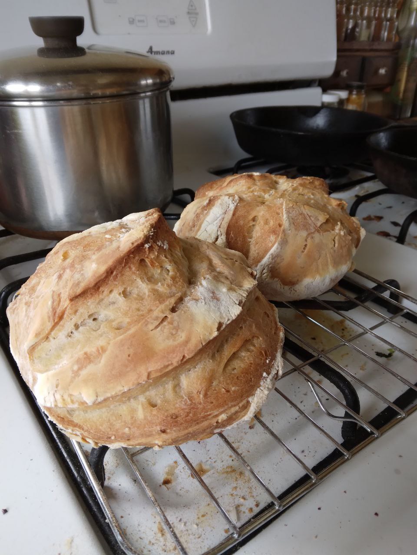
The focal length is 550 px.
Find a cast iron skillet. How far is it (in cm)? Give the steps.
Pixel: (306, 134)
Edge pixels: (234, 132), (385, 127)
Size in pixels = √((385 − 234)² + (132 − 127)²) = 151 px
Real size ≈ 21.4 cm
Depth = focal length × real size ÷ size in pixels = 550 × 21.4 ÷ 151 = 77.9 cm
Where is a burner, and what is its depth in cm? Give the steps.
Pixel: (323, 172)
Edge pixels: (297, 170), (349, 173)
Size in pixels = √((349 − 297)² + (173 − 170)²) = 52 px
Real size ≈ 8.2 cm
Depth = focal length × real size ÷ size in pixels = 550 × 8.2 ÷ 52 = 86.7 cm
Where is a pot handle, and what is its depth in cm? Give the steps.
Pixel: (58, 35)
Edge pixels: (29, 22), (84, 49)
Size in pixels = √((84 − 29)² + (49 − 22)²) = 61 px
Real size ≈ 6.6 cm
Depth = focal length × real size ÷ size in pixels = 550 × 6.6 ÷ 61 = 59.5 cm
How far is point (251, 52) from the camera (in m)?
0.839
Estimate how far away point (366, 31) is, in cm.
104.3
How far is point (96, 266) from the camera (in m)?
0.450
